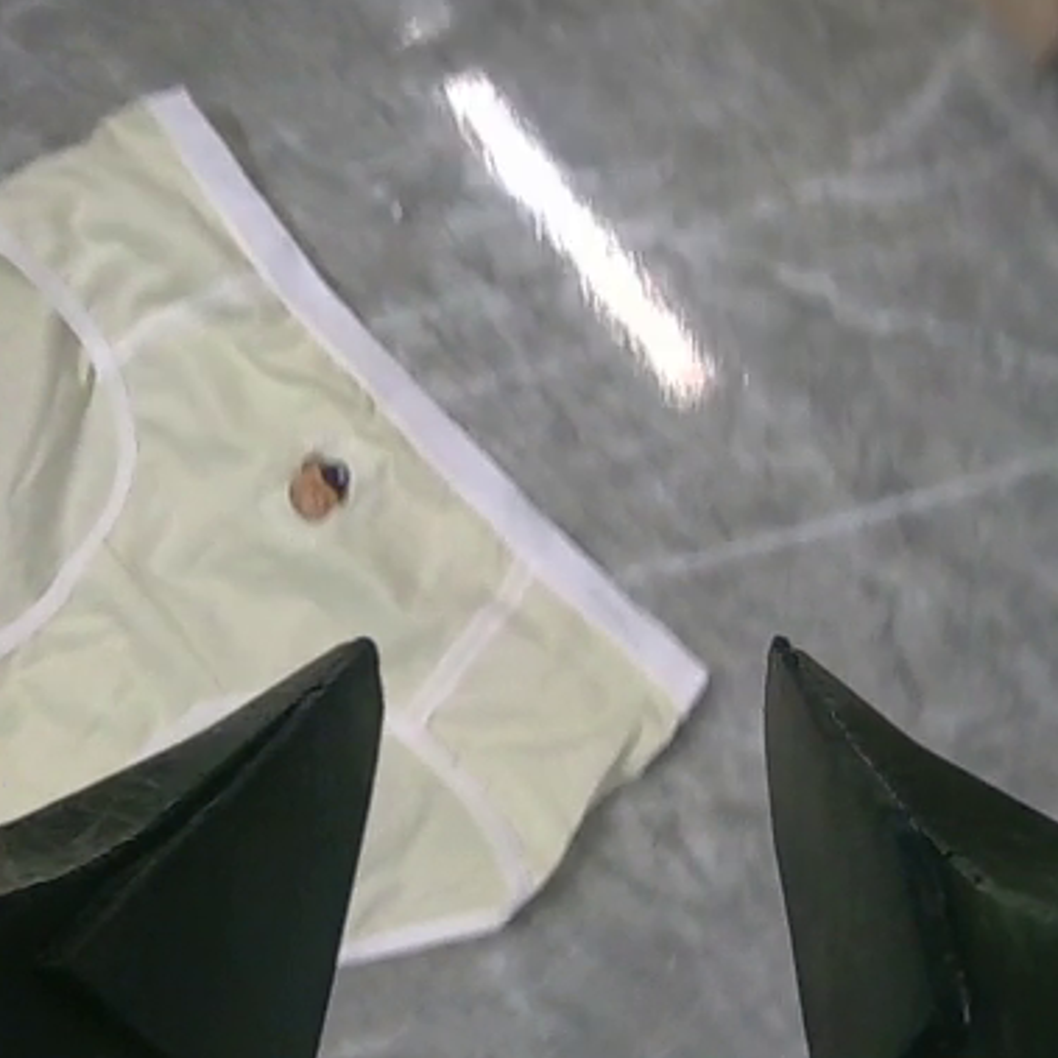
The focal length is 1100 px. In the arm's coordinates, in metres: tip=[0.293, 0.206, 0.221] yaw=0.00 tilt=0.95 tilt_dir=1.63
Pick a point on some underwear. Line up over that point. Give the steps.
Underwear: pixel (152, 484)
Spot straight below the gripper: (651, 641)
Gap right in the image ≈ -0.169 m
Gap up in the image ≈ 0.052 m
Image right, in the arm's axes = (cos(yaw), sin(yaw)) = (cos(0.00), sin(0.00)) = (1.000, 0.000)
Image up, in the arm's axes = (-sin(yaw), cos(yaw)) = (0.000, 1.000)
Move = gap right × image right + gap up × image up = -0.169 × (1.000, 0.000) + 0.052 × (0.000, 1.000) = (-0.169, 0.052) m
Target = tip + move = (0.293, 0.206) + (-0.169, 0.052) = (0.124, 0.258) m
Length of the move = √((-0.169)² + 0.052²) = 0.177 m
Lined up to begin with (within 0.02 m)? 0.177 ≥ 0.02, so no
